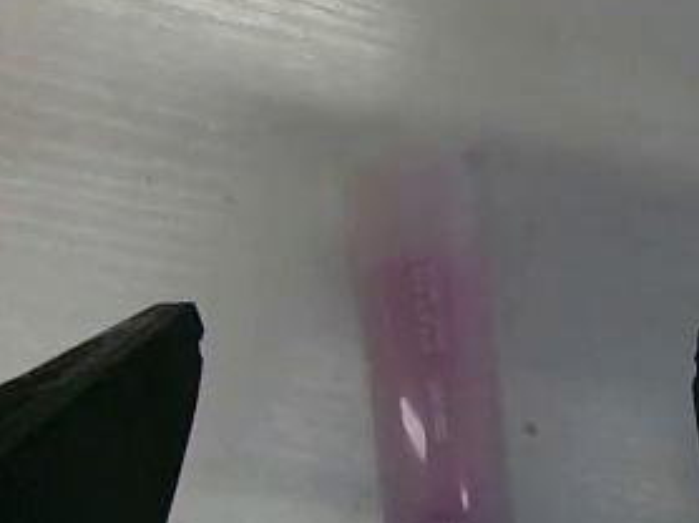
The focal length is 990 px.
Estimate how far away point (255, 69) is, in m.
0.190
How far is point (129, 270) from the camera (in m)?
0.199
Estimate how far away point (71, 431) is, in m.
0.106
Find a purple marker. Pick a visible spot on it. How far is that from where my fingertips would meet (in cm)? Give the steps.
Where the fingertips would meet: at (440, 336), depth ≈ 14.9 cm
Purple marker: at (416, 242), depth ≈ 19.3 cm
Ahead = object depth − fingertip depth = 19.3 − 14.9 = 4.4 cm
Right of the fingertips ≈ -0.6 cm
Down from the fingertips ≈ -1.3 cm
Straight-line distance = √(ahead² + right² + down²) = √(4.4² + (-0.6)² + (-1.3)²) = 4.6 cm
